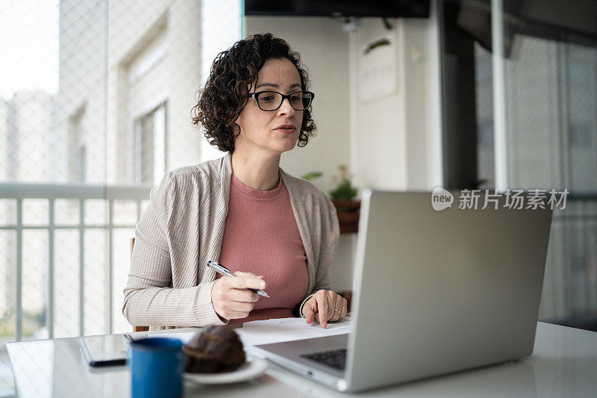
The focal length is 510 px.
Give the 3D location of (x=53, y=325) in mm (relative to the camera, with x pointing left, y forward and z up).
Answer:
(1202, 2484, -622)

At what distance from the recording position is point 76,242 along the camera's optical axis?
8.79 ft

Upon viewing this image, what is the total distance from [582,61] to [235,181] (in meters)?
1.84

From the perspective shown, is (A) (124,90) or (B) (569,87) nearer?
(B) (569,87)

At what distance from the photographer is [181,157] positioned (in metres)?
2.94

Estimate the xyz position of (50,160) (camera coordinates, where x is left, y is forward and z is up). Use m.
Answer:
(1.40, 2.85, 0.21)

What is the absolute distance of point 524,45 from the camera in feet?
8.32

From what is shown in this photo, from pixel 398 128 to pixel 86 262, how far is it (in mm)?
1862

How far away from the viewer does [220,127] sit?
1489 mm

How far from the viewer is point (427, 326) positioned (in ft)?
2.19

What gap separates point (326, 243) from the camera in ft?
5.01

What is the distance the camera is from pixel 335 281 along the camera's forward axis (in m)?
3.03

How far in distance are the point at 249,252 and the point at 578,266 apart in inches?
70.8

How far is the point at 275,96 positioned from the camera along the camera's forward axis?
1.38 meters

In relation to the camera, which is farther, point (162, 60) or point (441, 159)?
point (162, 60)

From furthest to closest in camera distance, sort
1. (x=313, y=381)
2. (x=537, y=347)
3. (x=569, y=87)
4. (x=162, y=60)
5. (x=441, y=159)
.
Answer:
(x=162, y=60)
(x=441, y=159)
(x=569, y=87)
(x=537, y=347)
(x=313, y=381)

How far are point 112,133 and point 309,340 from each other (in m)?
3.06

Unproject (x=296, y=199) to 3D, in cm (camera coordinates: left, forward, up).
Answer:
(1, 149, 0)

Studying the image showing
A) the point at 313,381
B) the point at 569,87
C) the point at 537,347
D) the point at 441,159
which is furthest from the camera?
the point at 441,159

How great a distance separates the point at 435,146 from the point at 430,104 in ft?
0.79

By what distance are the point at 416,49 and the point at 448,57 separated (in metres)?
0.18

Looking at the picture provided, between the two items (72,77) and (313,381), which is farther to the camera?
(72,77)

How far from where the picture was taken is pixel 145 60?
3477 millimetres
